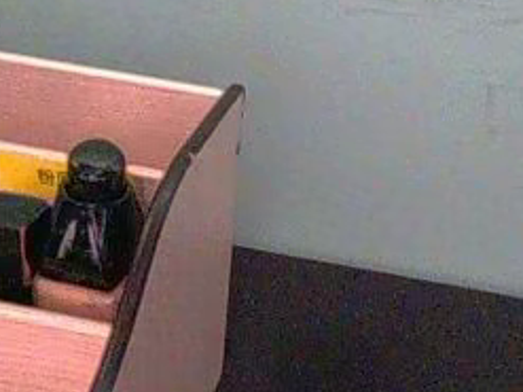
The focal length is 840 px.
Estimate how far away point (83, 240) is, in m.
0.244
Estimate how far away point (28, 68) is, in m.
0.316
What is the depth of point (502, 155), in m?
0.435
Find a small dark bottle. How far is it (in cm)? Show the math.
Location: (96, 217)
Opposite edges: (80, 285), (115, 145)
Size in pixels = √((115 − 80)² + (285 − 145)²) = 144 px
True size ≈ 4.2 cm
Depth = focal length × true size / size in pixels = 840 × 4.2 / 144 = 24.5 cm
